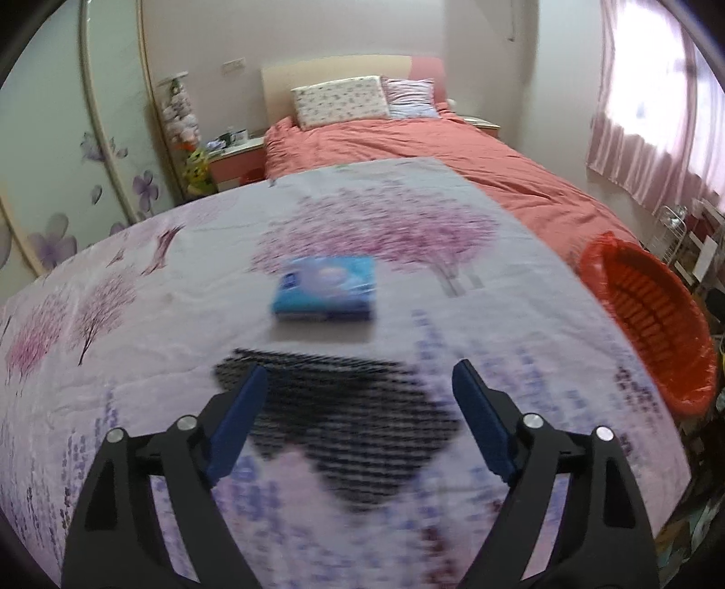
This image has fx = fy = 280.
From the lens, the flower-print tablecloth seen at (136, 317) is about 8 in away.
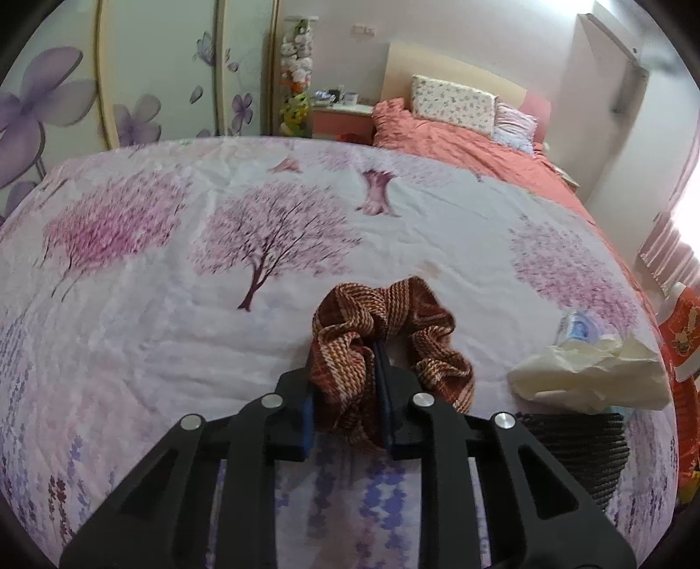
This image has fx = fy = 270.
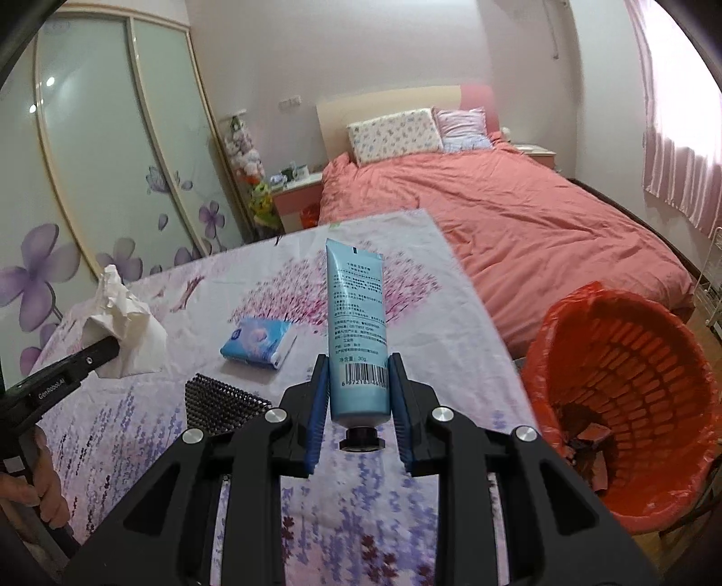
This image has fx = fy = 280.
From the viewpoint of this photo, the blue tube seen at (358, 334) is 5 in away.
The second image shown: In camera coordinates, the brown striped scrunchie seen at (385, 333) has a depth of 5 in.
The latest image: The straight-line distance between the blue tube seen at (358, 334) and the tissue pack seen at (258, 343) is 7 in.
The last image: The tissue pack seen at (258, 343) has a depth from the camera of 10 in.
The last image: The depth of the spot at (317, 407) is 3 in.
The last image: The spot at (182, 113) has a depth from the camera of 54 in.
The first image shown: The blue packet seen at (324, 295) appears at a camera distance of 7 in.
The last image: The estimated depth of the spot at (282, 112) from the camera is 73 in.
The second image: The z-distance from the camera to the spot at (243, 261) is 7 in.
